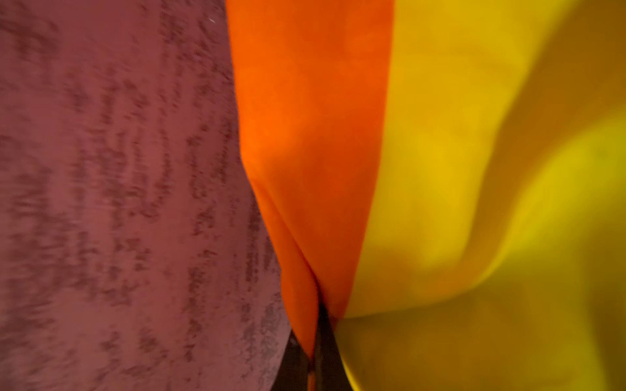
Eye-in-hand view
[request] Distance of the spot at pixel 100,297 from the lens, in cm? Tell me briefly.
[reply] Around 12.1 cm.
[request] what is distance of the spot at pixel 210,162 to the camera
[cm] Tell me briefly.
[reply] It's roughly 16.5 cm from the lens.
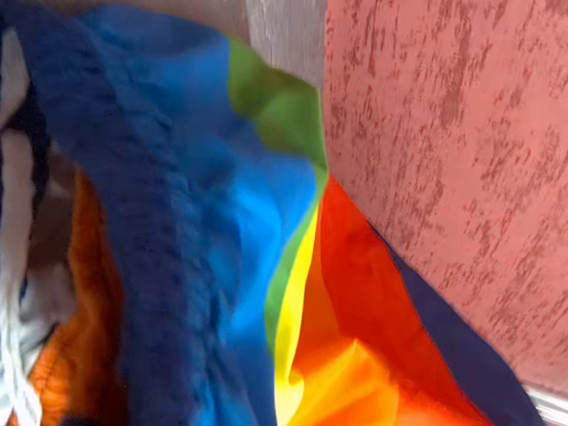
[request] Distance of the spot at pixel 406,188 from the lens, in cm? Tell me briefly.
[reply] Around 59.8 cm.
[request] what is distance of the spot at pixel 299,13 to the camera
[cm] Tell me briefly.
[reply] It's roughly 36.7 cm from the lens.
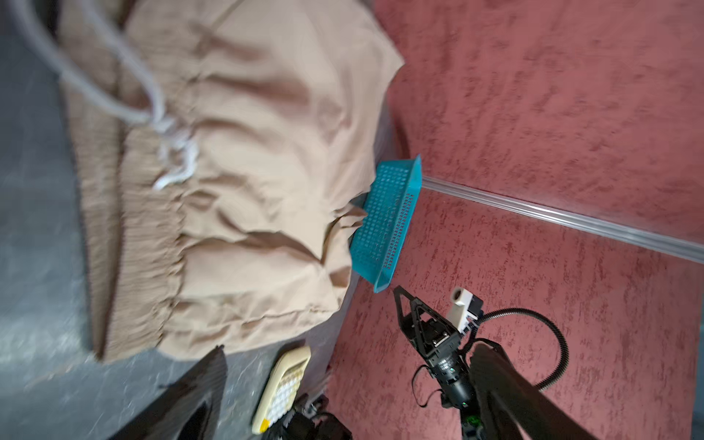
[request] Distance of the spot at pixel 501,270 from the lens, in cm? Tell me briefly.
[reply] Around 84.1 cm.
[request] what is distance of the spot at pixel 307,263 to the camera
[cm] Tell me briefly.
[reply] It's roughly 37.2 cm from the lens.
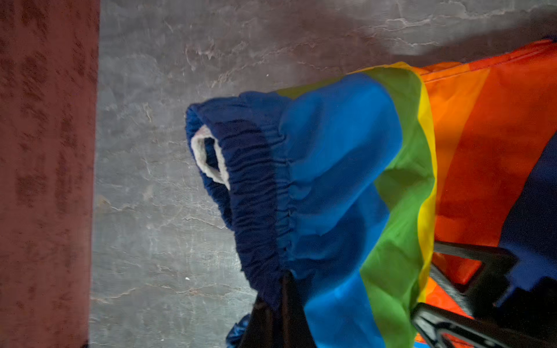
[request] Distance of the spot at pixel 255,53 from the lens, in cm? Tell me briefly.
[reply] Around 23.7 cm.
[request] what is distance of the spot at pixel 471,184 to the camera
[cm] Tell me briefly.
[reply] It's roughly 20.5 cm from the lens.
